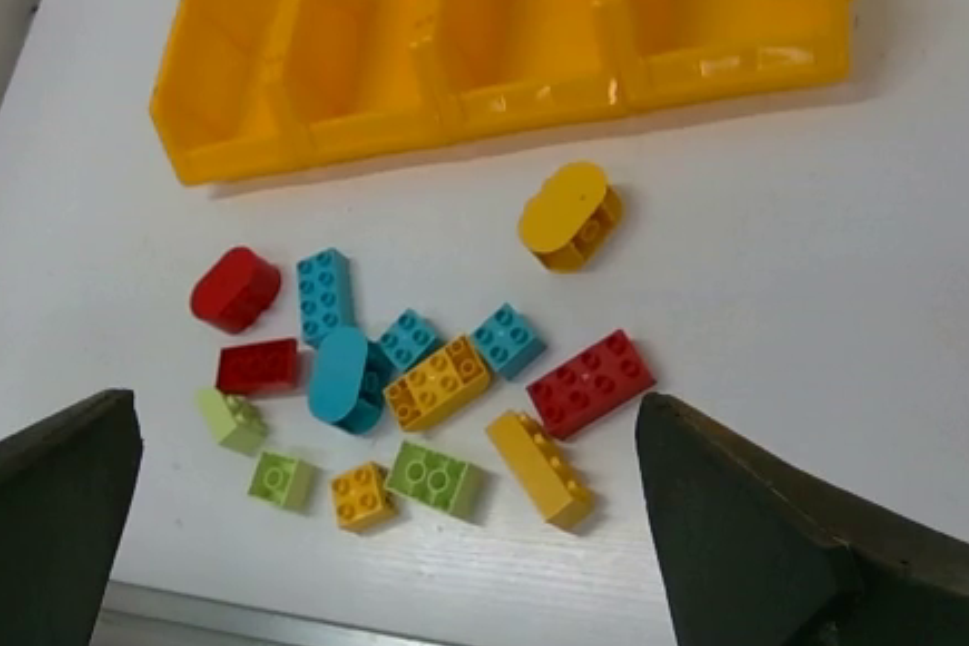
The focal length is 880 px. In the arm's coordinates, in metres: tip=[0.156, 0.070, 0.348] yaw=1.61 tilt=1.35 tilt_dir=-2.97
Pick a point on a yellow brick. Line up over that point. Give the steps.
Yellow brick: pixel (529, 453)
Going straight down, the gripper lands at: (755, 611)
Error right in the picture ≈ -0.099 m
Error up in the picture ≈ 0.082 m
Picture right, in the arm's axes = (cos(yaw), sin(yaw)) = (cos(1.61), sin(1.61)) = (-0.039, 0.999)
Picture up, in the arm's axes = (-sin(yaw), cos(yaw)) = (-0.999, -0.039)
Move = error right × picture right + error up × picture up = -0.099 × (-0.039, 0.999) + 0.082 × (-0.999, -0.039) = (-0.078, -0.102) m
Target = tip + move = (0.156, 0.070) + (-0.078, -0.102) = (0.078, -0.032) m
Length of the move = √((-0.078)² + (-0.102)²) = 0.128 m
Lined up already (within 0.02 m)? 0.128 ≥ 0.02, so no
